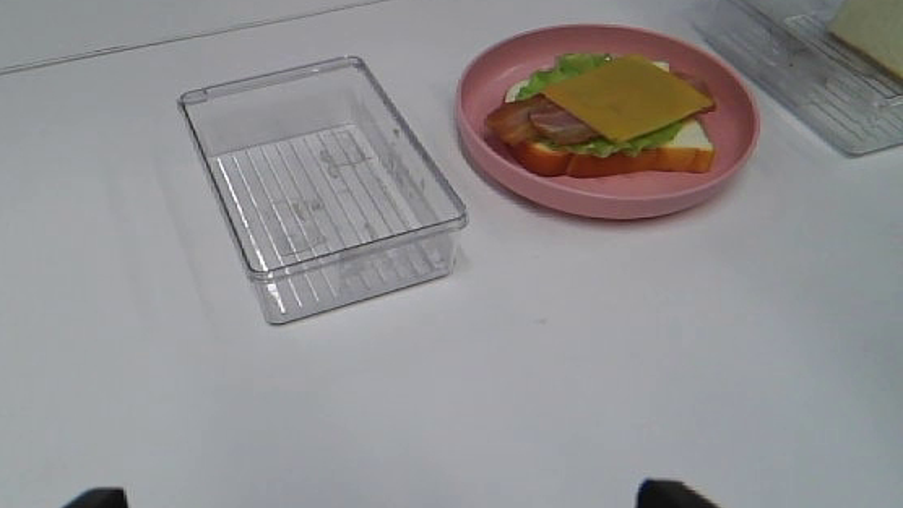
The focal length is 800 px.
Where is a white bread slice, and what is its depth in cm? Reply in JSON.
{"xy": [868, 23], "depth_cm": 64.0}
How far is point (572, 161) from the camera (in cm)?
54.1
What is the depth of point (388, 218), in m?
0.54
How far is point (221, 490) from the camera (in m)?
0.40
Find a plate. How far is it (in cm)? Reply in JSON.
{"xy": [652, 193], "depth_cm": 54.1}
